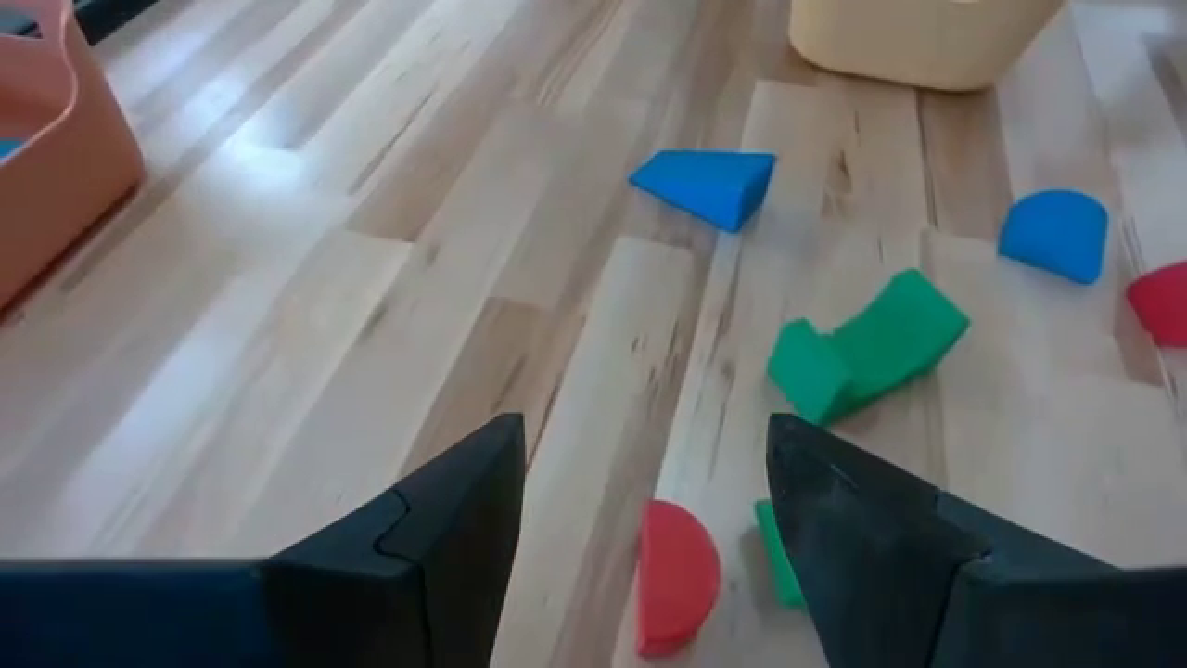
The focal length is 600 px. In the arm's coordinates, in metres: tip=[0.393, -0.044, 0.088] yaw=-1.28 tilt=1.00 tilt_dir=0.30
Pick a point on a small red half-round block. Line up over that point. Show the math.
Small red half-round block: pixel (677, 576)
Going straight down, the gripper lands at: (639, 558)
Gap right in the picture ≈ 0.010 m
Gap up in the picture ≈ -0.005 m
Picture right, in the arm's axes = (cos(yaw), sin(yaw)) = (cos(-1.28), sin(-1.28)) = (0.287, -0.958)
Picture up, in the arm's axes = (-sin(yaw), cos(yaw)) = (0.958, 0.287)
Move = gap right × picture right + gap up × picture up = 0.010 × (0.287, -0.958) + (-0.005) × (0.958, 0.287) = (-0.002, -0.011) m
New position = tip + move = (0.393, -0.044) + (-0.002, -0.011) = (0.391, -0.055) m
Length of the move = √((-0.002)² + (-0.011)²) = 0.011 m
Already lined up (within 0.02 m)? 0.011 < 0.02, so yes
